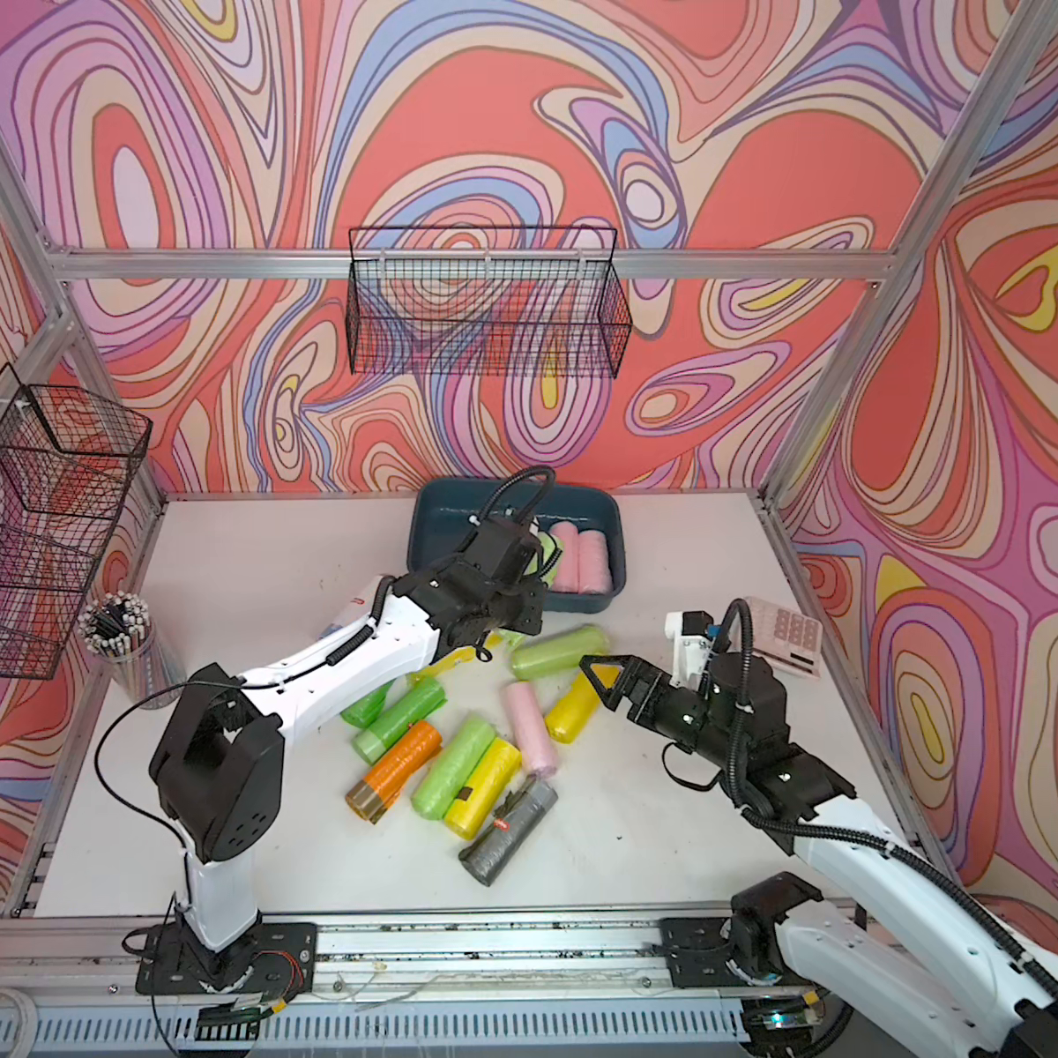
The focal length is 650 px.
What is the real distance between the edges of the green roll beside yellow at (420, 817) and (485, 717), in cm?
15.3
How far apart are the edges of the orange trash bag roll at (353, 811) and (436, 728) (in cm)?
15.1
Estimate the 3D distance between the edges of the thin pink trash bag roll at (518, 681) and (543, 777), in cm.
13.7
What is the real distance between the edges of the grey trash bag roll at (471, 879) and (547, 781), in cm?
15.3
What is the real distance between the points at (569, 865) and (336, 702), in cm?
47.5
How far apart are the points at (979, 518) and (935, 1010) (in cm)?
56.3
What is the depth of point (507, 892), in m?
0.797
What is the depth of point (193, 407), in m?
1.106
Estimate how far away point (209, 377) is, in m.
1.064
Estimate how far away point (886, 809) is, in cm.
86.0
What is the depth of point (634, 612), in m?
1.053
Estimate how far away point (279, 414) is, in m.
1.127
